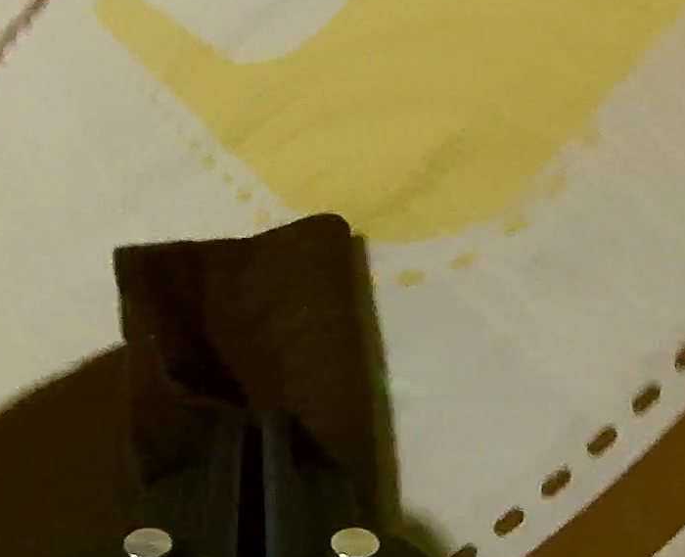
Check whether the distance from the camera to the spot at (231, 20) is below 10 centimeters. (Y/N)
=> N
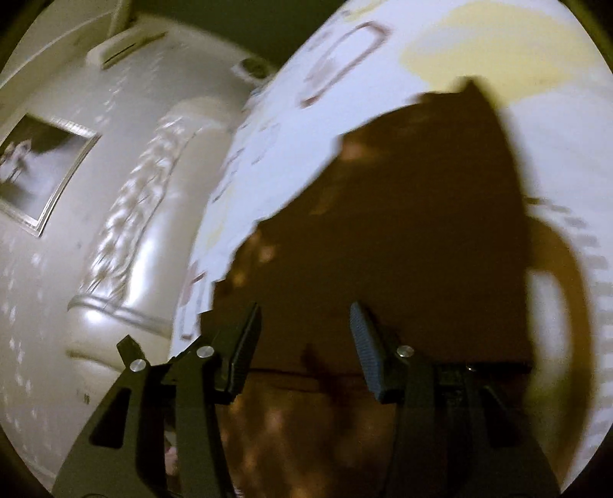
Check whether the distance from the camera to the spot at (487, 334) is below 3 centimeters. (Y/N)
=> N
